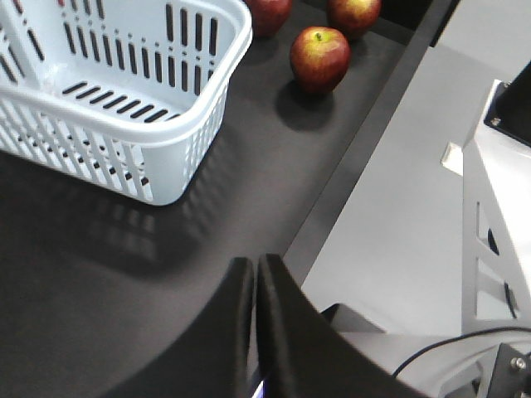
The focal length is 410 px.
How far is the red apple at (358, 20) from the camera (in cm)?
57.2
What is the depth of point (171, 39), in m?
0.46
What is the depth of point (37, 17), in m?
0.46
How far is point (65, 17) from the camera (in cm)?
46.8
